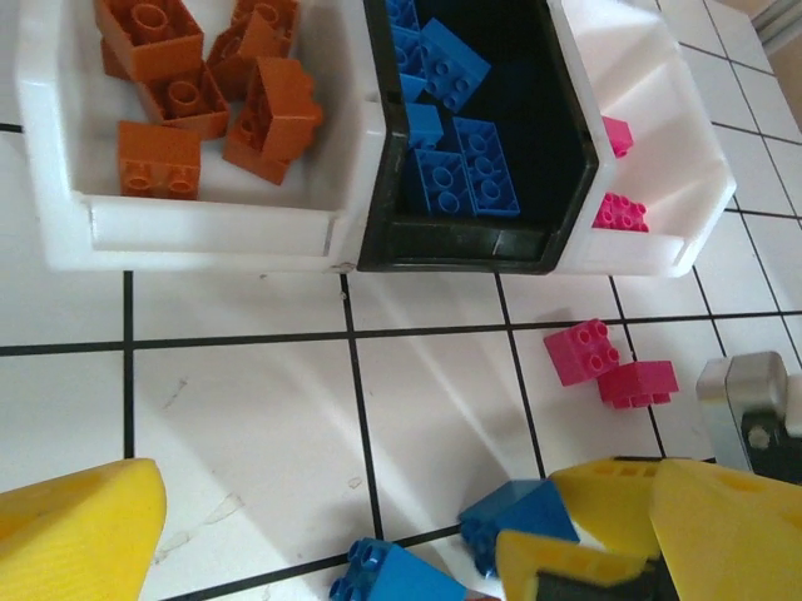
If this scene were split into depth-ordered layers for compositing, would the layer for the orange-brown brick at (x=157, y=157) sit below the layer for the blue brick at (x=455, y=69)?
no
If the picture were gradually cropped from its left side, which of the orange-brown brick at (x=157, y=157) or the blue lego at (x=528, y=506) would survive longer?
the blue lego
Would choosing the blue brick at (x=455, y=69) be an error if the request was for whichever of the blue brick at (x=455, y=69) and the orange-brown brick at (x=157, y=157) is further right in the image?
no
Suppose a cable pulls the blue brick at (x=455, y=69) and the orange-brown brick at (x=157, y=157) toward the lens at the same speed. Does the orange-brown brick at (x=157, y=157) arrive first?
yes
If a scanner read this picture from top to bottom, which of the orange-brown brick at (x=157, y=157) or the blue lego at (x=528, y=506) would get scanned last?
the blue lego
